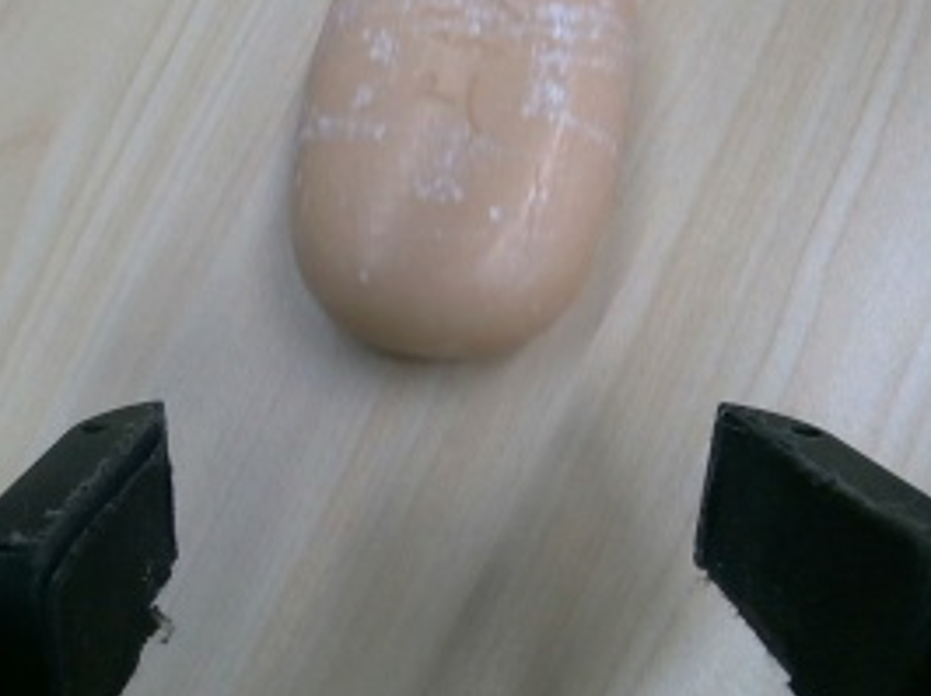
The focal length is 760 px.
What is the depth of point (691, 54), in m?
0.149
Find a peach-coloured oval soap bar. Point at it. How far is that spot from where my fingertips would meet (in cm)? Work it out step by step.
Where the fingertips would meet: pixel (440, 446), depth: about 11.2 cm
Peach-coloured oval soap bar: pixel (467, 92), depth: about 12.6 cm
Forward = object depth - fingertip depth = 12.6 - 11.2 = 1.4 cm
Right of the fingertips: about 0.6 cm
Down from the fingertips: about -5.8 cm
Total distance = sqrt(forward^2 + right^2 + down^2) = sqrt(1.4^2 + 0.6^2 + (-5.8)^2) = 6.0 cm
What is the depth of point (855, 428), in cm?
13.3
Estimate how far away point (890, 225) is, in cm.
13.8
